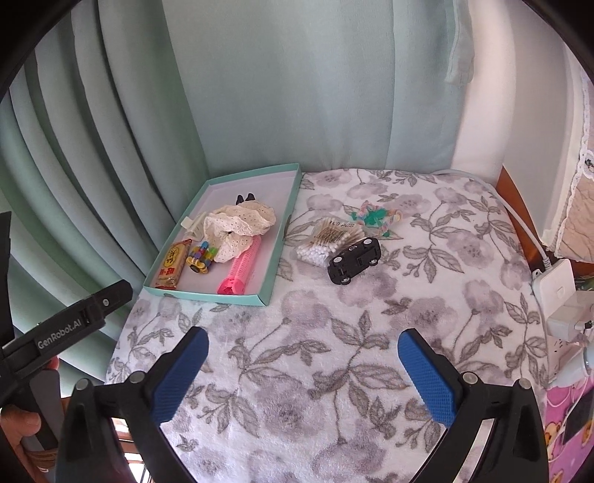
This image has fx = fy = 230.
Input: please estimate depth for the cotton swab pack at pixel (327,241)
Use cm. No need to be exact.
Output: around 28 cm
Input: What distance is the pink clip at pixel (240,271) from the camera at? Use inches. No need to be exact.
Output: around 12 in
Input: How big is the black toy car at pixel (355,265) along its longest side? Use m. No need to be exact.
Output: around 0.07 m
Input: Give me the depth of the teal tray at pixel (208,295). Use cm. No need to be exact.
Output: around 28 cm
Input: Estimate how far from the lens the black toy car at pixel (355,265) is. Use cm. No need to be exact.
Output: around 27 cm
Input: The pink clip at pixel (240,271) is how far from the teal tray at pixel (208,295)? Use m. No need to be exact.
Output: around 0.05 m
